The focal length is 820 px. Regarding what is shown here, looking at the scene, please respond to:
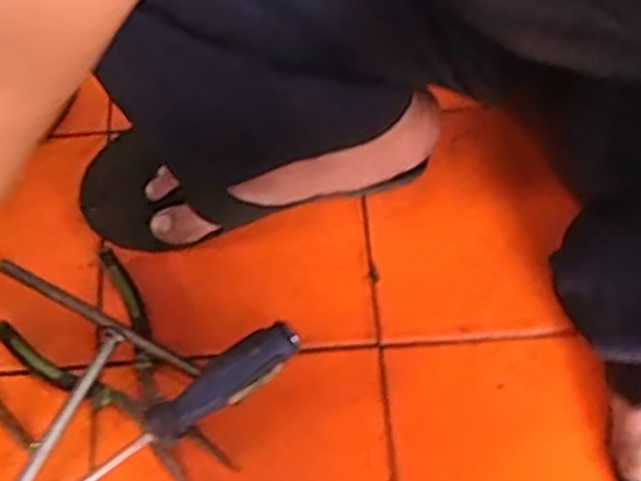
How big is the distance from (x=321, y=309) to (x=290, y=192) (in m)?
0.09

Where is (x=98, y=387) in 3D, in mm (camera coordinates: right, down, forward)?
(-150, 99, 554)

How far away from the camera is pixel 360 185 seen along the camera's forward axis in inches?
24.05

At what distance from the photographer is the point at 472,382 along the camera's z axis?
57.1cm

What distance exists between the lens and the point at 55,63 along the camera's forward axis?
0.33 metres

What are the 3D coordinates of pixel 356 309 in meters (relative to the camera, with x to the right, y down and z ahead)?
(0.026, 0.051, 0.598)

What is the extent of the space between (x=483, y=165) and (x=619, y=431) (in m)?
0.23

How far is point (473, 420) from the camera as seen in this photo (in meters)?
0.56

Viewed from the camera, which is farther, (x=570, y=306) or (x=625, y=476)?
(x=625, y=476)

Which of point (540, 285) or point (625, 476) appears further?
point (540, 285)

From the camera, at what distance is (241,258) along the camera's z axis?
61.8cm

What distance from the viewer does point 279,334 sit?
1.741 ft

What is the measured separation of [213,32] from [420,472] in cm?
31.0

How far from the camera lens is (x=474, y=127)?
67.1cm

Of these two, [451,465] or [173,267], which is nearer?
[451,465]

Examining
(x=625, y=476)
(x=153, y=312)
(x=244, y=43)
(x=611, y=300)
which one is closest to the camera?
(x=611, y=300)

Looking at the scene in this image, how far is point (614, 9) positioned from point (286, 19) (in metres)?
0.20

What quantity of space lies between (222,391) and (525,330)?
0.719 feet

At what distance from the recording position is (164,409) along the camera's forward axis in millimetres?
528

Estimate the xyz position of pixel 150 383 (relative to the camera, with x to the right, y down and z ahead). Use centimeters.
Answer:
(-11.6, 9.7, 55.7)

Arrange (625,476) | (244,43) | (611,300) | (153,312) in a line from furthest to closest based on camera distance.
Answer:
1. (153,312)
2. (625,476)
3. (244,43)
4. (611,300)

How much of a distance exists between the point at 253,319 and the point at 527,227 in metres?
0.21

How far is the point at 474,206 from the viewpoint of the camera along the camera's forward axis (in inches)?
24.89
